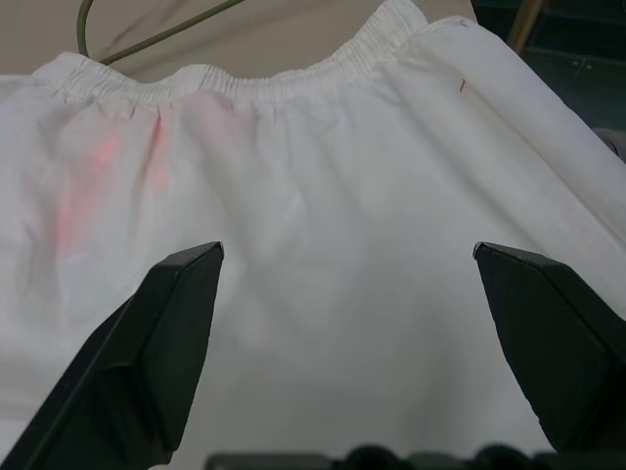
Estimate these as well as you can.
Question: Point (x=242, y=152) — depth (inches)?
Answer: 8.6

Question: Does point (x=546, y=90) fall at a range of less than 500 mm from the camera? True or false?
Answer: True.

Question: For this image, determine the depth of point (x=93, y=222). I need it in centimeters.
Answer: 20.4

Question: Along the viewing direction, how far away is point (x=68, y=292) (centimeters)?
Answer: 18.8

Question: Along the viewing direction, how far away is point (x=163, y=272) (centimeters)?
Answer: 7.5

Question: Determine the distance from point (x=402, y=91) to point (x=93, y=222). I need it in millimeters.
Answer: 184

